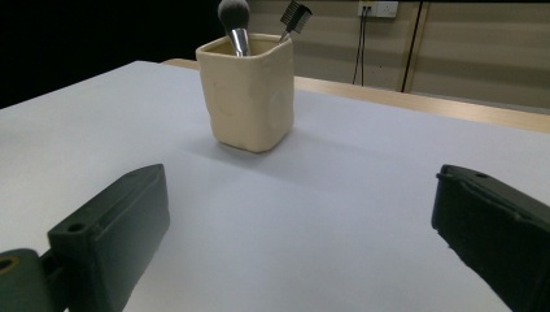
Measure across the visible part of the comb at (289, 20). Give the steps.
Real size: about 2.3 cm
Edge pixels: (281, 15), (301, 28)
Size in pixels = sqrt((301 - 281)^2 + (28 - 15)^2) = 24 px
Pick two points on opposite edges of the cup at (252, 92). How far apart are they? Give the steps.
Real size: about 9.7 cm
Edge pixels: (204, 95), (294, 91)
Size in pixels = sqrt((294 - 204)^2 + (95 - 91)^2) = 90 px
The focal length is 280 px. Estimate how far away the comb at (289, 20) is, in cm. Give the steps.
Distance from the camera = focal length * real size / size in pixels = 280 * 2.3 / 24 = 26.8 cm
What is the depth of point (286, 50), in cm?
28.2
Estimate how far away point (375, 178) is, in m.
0.272
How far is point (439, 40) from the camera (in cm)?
124.6
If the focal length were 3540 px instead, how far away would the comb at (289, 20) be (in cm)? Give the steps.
Distance from the camera = focal length * real size / size in pixels = 3540 * 2.3 / 24 = 339.2 cm
